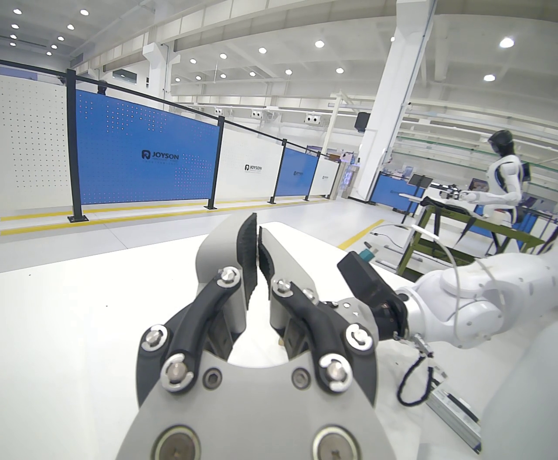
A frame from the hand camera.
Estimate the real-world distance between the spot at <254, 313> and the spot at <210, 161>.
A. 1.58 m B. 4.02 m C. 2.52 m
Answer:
C
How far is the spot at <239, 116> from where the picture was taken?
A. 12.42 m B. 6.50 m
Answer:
B
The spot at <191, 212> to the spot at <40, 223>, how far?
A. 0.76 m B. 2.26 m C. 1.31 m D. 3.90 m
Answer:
C
